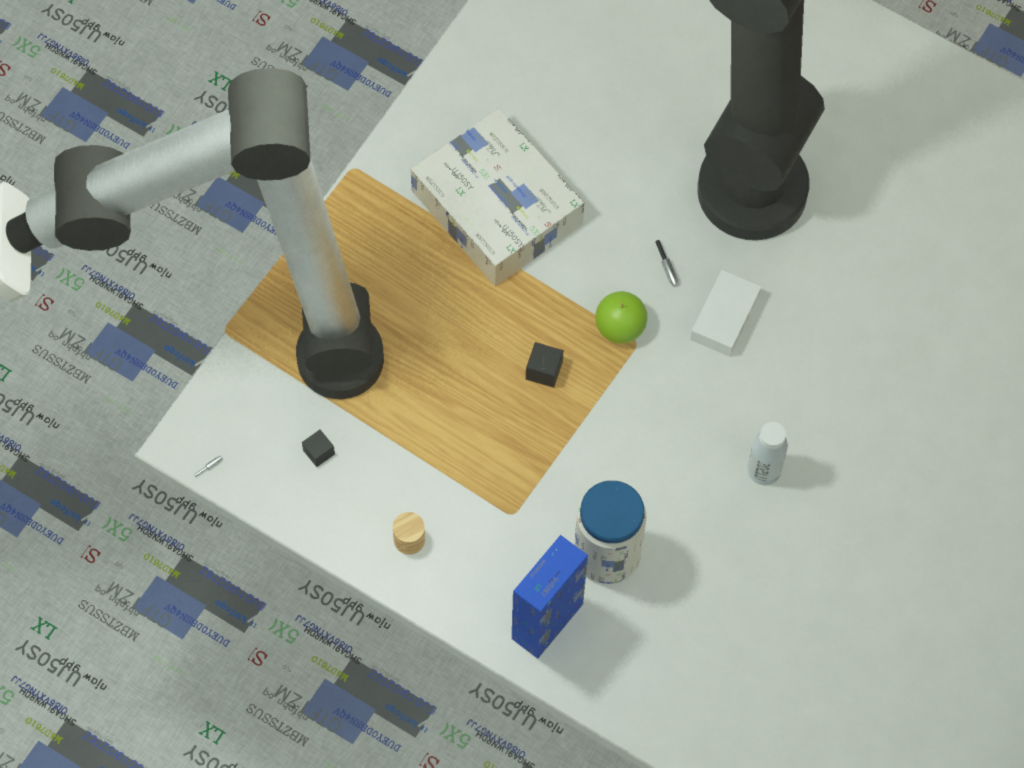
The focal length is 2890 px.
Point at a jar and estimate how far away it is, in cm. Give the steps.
Position in the image: (611, 530)
Edge pixels: (576, 527), (643, 536)
Apparent span = √((643 - 576)² + (536 - 527)²) = 68 px
Physical span ≈ 7.9 cm
Depth = focal length · physical span / apparent span = 2890 · 7.9 / 68 = 335.8 cm
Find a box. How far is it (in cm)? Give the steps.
Position in the image: (497, 196)
Edge pixels: (450, 142), (545, 250)
Apparent span = √((545 - 450)² + (250 - 142)²) = 144 px
Physical span ≈ 18.2 cm
Depth = focal length · physical span / apparent span = 2890 · 18.2 / 144 = 365.3 cm
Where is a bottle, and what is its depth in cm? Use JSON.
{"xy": [768, 454], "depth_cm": 345.6}
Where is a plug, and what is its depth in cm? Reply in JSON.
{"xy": [667, 266], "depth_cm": 364.1}
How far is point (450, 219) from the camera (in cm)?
362.4
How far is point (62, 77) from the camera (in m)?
4.787
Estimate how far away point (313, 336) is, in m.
3.474
